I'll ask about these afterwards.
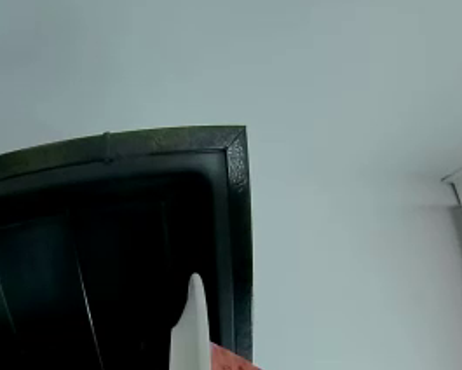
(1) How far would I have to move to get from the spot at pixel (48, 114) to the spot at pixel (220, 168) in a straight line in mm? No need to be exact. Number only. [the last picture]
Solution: 579
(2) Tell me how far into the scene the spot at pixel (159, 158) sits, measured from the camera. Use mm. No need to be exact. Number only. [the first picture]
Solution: 205
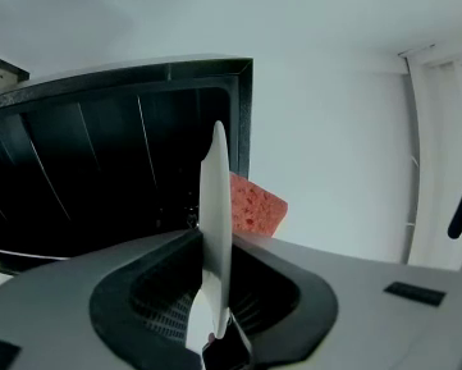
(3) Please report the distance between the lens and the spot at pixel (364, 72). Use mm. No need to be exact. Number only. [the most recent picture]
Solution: 1049
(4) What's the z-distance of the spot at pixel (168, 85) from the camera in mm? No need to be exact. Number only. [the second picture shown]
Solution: 202
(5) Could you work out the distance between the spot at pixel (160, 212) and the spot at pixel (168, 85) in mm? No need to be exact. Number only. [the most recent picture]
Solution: 324
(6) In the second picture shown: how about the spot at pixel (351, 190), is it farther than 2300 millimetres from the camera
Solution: no
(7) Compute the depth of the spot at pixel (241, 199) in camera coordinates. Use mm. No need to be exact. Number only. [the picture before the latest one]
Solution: 225
